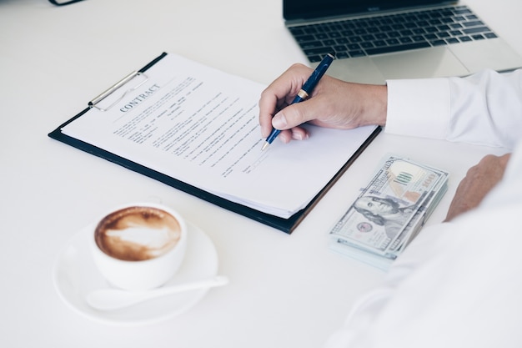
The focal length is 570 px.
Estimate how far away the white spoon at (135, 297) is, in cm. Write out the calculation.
Edges: (85, 300), (226, 284)
True size parallel to the image plane ≈ 16.0 cm
Size in the image = √((226 − 85)² + (300 − 284)²) = 142 px
Distance = focal length × true size ÷ size in the image = 570 × 16.0 ÷ 142 = 64.2 cm
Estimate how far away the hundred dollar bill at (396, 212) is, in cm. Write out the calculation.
Edges: (424, 165), (359, 249)
True size parallel to the image plane ≈ 14.6 cm
Size in the image = √((424 − 359)² + (249 − 165)²) = 106 px
Distance = focal length × true size ÷ size in the image = 570 × 14.6 ÷ 106 = 78.5 cm
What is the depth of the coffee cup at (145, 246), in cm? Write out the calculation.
Edges: (90, 246), (186, 246)
True size parallel to the image plane ≈ 10.8 cm
Size in the image = 186 − 90 = 96 px
Distance = focal length × true size ÷ size in the image = 570 × 10.8 ÷ 96 = 64.1 cm
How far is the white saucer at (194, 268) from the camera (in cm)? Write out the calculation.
Edges: (54, 280), (227, 277)
True size parallel to the image plane ≈ 20.3 cm
Size in the image = √((227 − 54)² + (280 − 277)²) = 173 px
Distance = focal length × true size ÷ size in the image = 570 × 20.3 ÷ 173 = 66.9 cm
